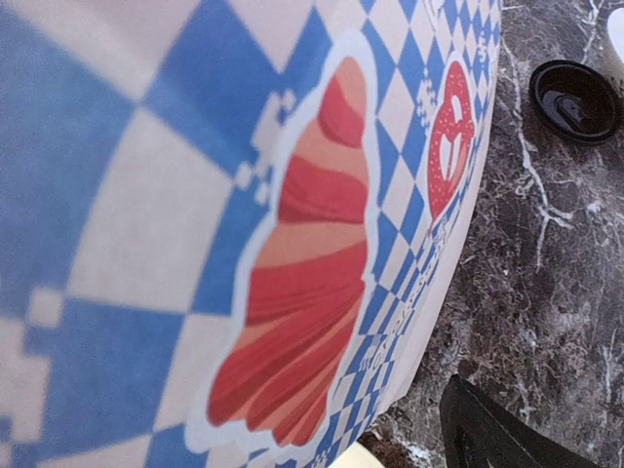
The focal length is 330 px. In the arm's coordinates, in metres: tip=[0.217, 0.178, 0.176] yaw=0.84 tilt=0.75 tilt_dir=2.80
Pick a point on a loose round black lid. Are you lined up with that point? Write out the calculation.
Loose round black lid: at (574, 98)
Where the gripper would land if lowered vertically: (378, 348)
Offset right in the picture ≈ 0.203 m
Offset up in the picture ≈ 0.196 m
Picture right, in the arm's axes = (cos(yaw), sin(yaw)) = (cos(0.84), sin(0.84)) = (0.667, 0.745)
Picture up, in the arm's axes = (-sin(yaw), cos(yaw)) = (-0.745, 0.667)
Move = offset right × picture right + offset up × picture up = 0.203 × (0.667, 0.745) + 0.196 × (-0.745, 0.667) = (-0.011, 0.282) m
New position = tip + move = (0.217, 0.178) + (-0.011, 0.282) = (0.206, 0.460) m
Distance to move = √((-0.011)² + 0.282²) = 0.282 m
Lined up (within 0.02 m)? 0.282 ≥ 0.02, so no
